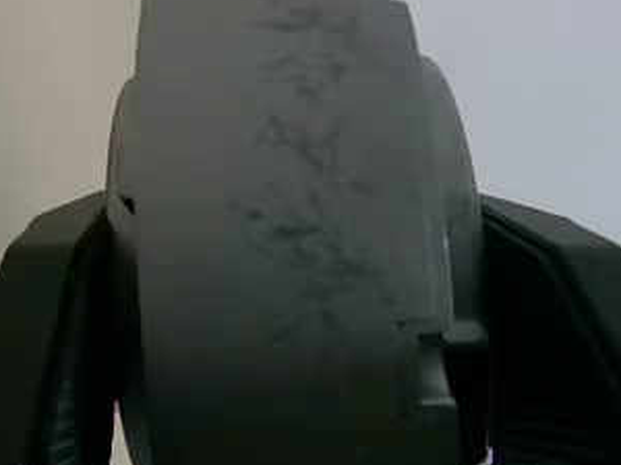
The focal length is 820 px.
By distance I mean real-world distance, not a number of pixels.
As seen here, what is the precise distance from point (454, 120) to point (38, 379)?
0.051m

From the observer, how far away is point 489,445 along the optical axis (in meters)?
0.091

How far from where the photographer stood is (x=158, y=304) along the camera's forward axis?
0.072 meters

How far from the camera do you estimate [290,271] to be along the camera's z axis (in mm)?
72

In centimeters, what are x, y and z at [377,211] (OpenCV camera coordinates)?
(0.6, -0.2, 7.3)

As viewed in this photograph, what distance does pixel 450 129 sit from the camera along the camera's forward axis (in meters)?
0.088

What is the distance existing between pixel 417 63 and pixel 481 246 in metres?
0.020

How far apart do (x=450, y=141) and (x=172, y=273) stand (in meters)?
0.033

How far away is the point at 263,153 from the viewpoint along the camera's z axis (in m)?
0.075

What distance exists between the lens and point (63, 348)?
0.221ft

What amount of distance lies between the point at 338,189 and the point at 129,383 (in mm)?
31

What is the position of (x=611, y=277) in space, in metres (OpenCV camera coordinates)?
(0.026, 0.004, 0.076)

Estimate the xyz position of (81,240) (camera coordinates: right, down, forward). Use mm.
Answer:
(-23, 1, 80)

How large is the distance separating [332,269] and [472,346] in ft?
0.060

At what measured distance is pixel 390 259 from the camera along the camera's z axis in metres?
0.073

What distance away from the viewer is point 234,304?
72mm

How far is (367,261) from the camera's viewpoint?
7.3 cm
